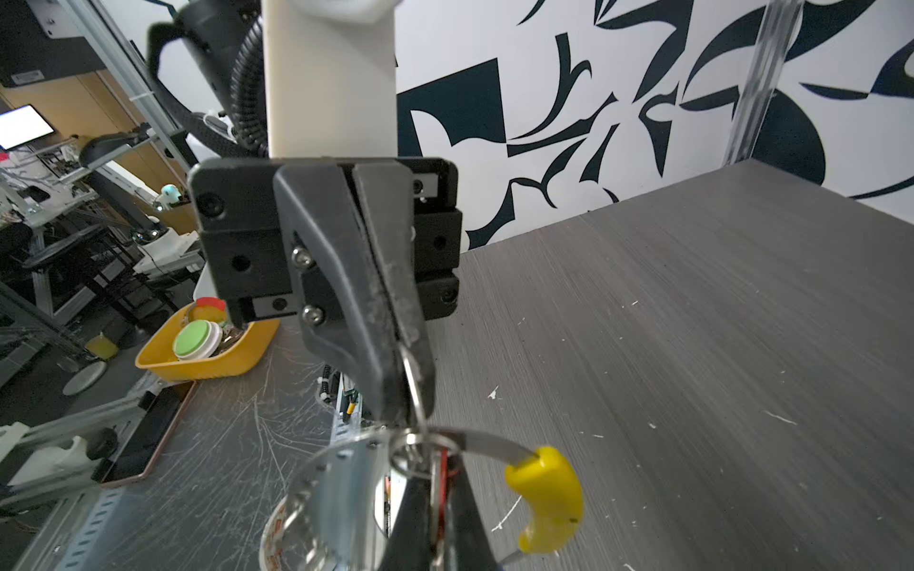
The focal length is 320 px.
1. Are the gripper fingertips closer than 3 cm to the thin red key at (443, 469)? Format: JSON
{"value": true}
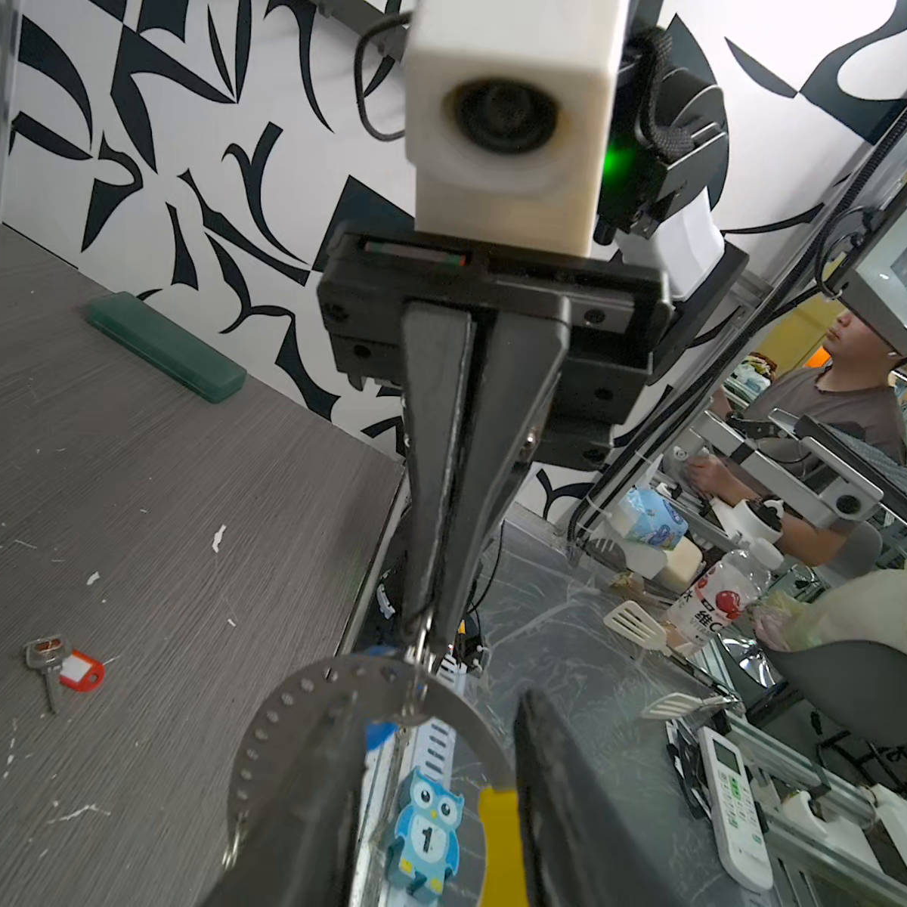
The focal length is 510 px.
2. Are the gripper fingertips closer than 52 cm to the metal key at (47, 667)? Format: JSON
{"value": true}
